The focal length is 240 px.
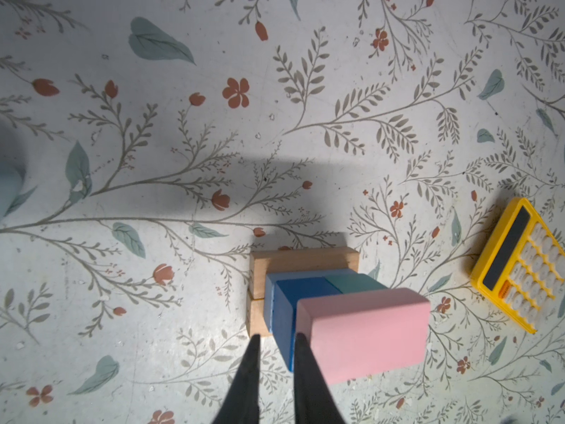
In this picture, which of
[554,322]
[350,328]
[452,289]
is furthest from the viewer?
[554,322]

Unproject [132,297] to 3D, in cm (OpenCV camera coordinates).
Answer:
(-8.8, 4.7, 13.7)

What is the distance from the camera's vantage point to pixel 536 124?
0.756ft

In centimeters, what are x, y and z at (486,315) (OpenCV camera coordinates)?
(20.5, 9.8, 24.5)

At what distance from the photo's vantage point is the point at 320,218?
17.0 centimetres

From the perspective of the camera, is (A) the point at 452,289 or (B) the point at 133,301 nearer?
(B) the point at 133,301

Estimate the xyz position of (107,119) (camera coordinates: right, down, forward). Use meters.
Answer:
(-0.091, -0.045, 0.122)

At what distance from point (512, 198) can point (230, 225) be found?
10.53 inches

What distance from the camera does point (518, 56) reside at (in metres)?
0.21

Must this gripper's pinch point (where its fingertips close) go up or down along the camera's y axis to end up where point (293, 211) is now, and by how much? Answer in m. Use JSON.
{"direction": "up", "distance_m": 0.051}

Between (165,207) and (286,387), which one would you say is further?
(286,387)

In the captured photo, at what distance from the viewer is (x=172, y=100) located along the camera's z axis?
13.0cm

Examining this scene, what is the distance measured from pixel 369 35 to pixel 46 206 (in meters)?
0.21

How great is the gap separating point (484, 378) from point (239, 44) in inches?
14.68

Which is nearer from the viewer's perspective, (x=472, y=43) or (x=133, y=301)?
(x=133, y=301)

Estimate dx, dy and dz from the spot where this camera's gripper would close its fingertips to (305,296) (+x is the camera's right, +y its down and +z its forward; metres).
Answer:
(0.014, -0.012, 0.025)

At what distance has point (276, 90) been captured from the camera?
5.82 inches

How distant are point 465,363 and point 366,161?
0.746ft

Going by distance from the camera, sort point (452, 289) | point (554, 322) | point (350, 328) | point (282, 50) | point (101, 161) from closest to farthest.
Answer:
point (350, 328), point (101, 161), point (282, 50), point (452, 289), point (554, 322)

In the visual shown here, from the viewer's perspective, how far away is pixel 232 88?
0.458 feet

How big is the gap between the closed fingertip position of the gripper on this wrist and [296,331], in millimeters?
13

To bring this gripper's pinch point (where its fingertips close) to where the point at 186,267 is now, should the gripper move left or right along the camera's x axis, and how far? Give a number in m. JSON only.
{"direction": "left", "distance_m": 0.056}

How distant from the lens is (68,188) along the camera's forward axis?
120 mm

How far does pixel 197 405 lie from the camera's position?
0.522 ft

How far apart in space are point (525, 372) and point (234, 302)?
360mm

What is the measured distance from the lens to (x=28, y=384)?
12.6 cm
